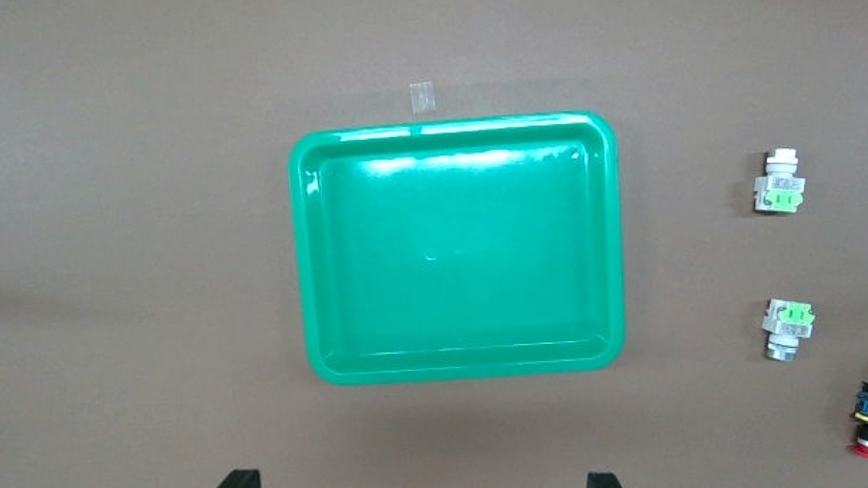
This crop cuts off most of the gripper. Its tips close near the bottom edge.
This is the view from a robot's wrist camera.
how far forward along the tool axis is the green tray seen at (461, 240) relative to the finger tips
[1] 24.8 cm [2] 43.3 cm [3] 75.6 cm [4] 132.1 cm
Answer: 2
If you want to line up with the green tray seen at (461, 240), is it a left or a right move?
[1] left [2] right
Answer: 2
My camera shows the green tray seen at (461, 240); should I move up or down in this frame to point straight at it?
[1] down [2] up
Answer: 2
